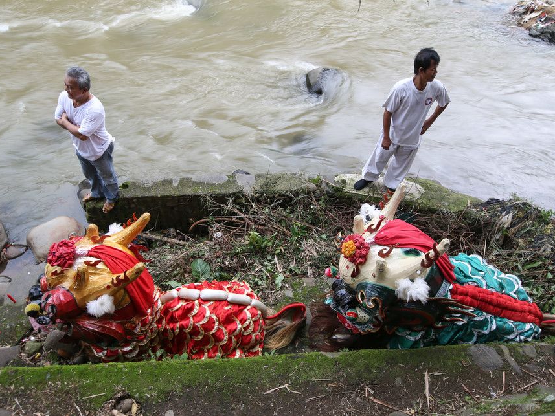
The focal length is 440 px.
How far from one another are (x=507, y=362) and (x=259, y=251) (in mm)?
2330

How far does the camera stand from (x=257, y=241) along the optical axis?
438 cm

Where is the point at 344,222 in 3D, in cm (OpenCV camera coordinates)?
(72, 15, 478)

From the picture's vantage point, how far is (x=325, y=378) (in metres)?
2.70

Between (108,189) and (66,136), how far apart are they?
3805 millimetres

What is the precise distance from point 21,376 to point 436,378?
2480 millimetres

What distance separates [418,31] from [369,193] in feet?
30.5

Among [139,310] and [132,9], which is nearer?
[139,310]

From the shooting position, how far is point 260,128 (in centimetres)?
836

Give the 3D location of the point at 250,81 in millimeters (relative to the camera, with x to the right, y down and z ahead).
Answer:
(-597, -2779, 9687)

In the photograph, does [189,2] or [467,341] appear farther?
[189,2]

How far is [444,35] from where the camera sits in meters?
12.4

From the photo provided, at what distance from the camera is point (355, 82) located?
9927 mm

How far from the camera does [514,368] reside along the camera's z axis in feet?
9.48

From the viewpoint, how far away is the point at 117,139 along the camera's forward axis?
7785 mm

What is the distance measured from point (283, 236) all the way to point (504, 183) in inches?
184

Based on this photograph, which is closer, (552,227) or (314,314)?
(314,314)

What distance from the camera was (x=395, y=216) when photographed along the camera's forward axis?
4770mm

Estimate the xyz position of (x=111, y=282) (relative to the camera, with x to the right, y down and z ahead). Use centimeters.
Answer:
(-102, 46, 271)

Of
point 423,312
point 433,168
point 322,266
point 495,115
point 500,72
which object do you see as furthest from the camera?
point 500,72

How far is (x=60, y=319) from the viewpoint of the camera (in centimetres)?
274

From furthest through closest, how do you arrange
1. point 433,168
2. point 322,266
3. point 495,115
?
point 495,115
point 433,168
point 322,266

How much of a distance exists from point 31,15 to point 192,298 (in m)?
11.9
